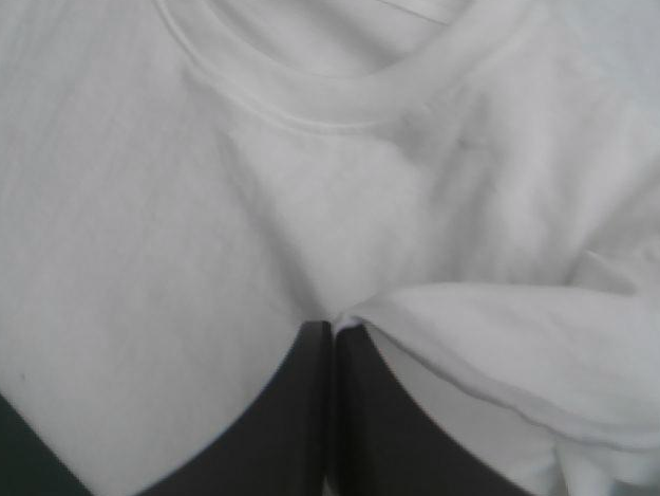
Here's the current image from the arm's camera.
Prompt: The spot at column 647, row 209: more than 400 millimeters from the lens or not? Answer yes or no.
Response: no

Prompt: I want to know how far the collar at column 339, row 110 is from the camera. (Unit: millimeters)
Response: 215

Prompt: From where this photo was taken, how far away is the spot at column 350, row 282? (Unit: millimeters)
Response: 207

Prompt: Tell me how far into the scene the spot at column 224, row 75 sits, measured from the camera. (Unit: millimeters)
Response: 226

